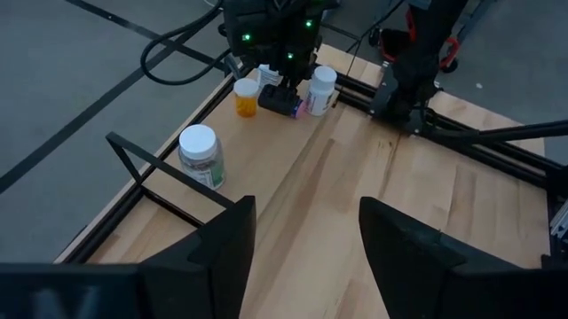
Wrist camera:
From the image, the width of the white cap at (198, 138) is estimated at 2 inches.
